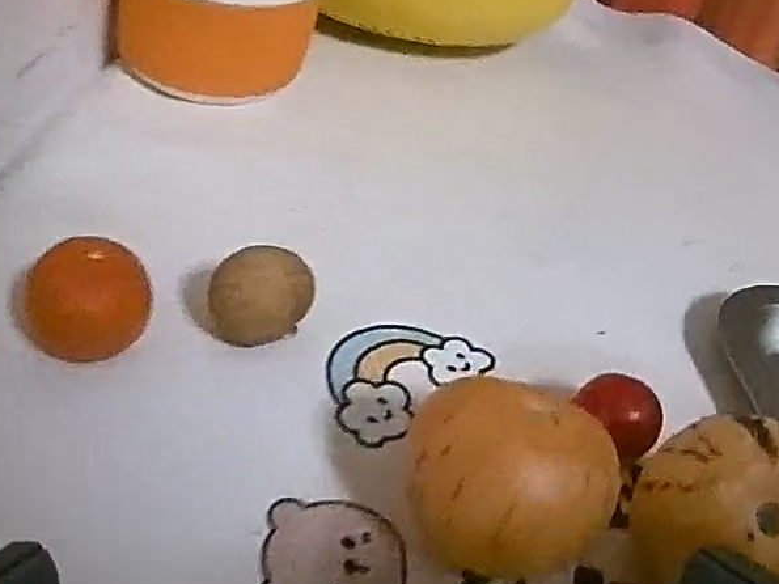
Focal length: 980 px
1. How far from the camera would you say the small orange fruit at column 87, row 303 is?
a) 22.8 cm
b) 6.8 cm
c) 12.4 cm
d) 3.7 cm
a
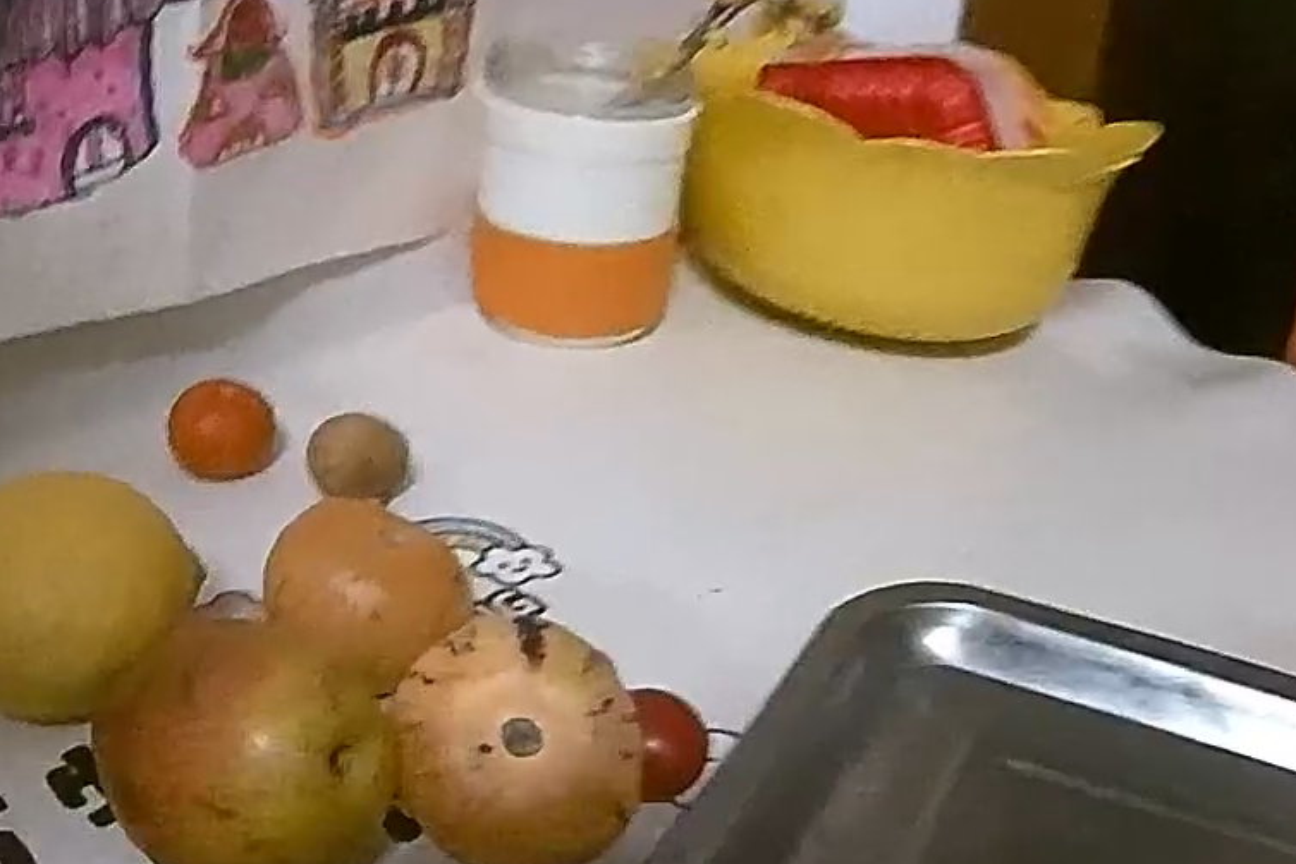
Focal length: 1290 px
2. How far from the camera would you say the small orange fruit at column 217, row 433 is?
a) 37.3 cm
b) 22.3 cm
a
